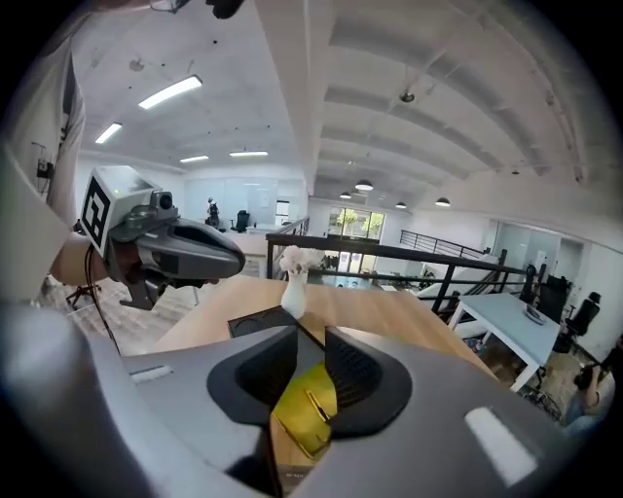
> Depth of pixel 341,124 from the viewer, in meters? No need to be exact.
That's 3.09 m.
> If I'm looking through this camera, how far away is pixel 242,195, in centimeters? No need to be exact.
It's about 507 cm away.
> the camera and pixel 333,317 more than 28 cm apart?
Yes.
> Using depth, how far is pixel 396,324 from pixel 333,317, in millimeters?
approx 297 mm
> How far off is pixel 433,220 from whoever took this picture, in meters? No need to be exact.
About 5.55 m from the camera.
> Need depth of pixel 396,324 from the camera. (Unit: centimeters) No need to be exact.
58 cm or so.
